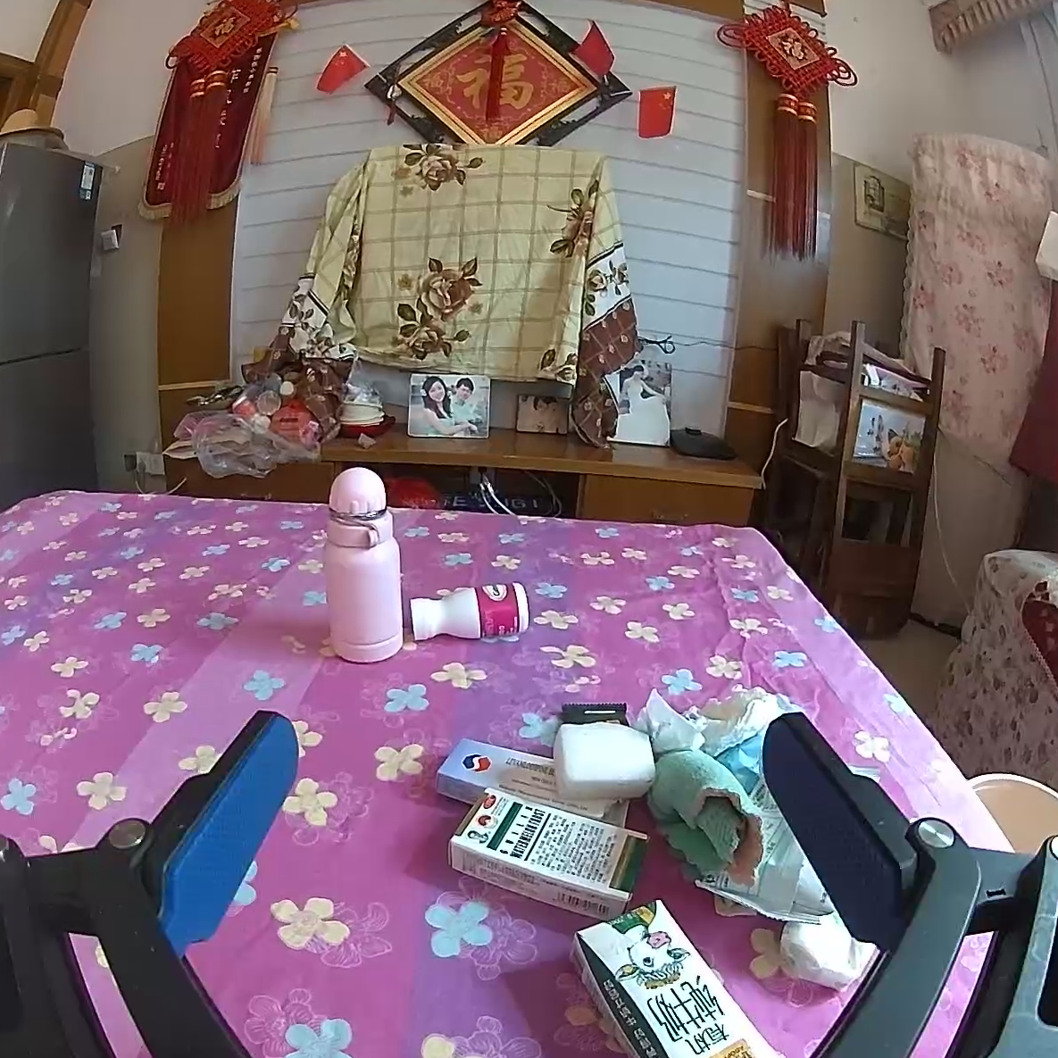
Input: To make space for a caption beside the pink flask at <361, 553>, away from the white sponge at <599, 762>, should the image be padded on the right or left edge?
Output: left
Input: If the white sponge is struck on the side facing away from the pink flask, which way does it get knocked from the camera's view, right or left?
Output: left
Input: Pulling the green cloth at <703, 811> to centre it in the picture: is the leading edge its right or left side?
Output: left
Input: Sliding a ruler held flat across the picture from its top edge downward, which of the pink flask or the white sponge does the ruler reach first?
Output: the pink flask
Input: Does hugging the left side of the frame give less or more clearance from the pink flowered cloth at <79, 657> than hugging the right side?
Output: less
